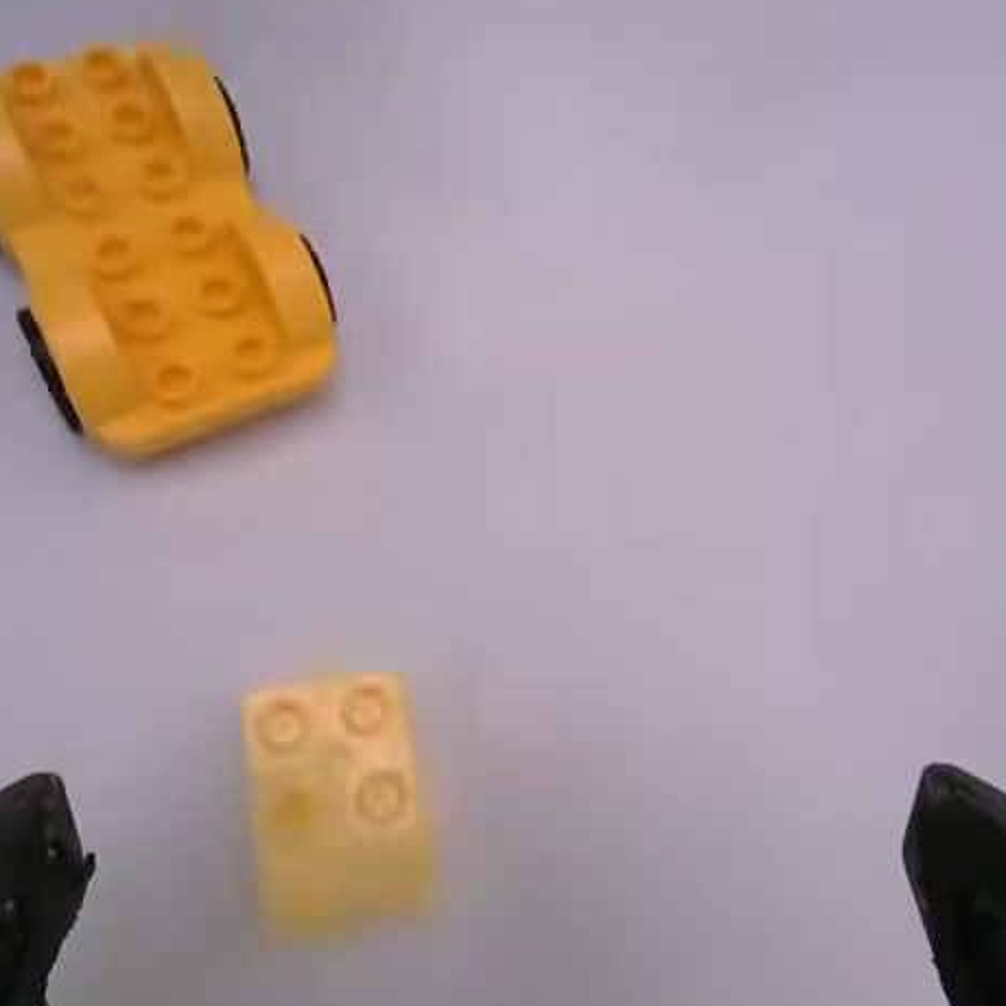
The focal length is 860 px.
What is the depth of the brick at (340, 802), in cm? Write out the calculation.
Real span ≈ 3.2 cm
Edge pixels: (249, 815), (424, 791)
Apparent span = √((424 - 249)² + (815 - 791)²) = 177 px
Depth = focal length × real span / apparent span = 860 × 3.2 / 177 = 15.5 cm
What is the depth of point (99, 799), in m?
0.17
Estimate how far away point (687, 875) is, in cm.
18.8
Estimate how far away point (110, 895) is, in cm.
16.1
